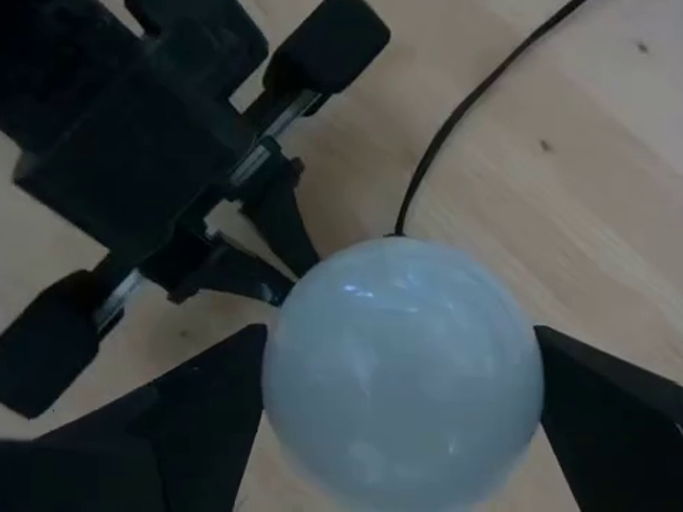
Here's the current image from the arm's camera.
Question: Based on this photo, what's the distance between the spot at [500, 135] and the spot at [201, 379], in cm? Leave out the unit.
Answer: 21.0

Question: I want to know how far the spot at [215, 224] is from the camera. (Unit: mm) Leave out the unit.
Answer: 248

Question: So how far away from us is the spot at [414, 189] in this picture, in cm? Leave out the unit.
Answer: 23.9

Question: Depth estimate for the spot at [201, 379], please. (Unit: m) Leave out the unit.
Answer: 0.076

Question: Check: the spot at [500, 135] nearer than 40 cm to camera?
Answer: yep

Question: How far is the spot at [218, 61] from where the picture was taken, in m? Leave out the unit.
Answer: 0.122

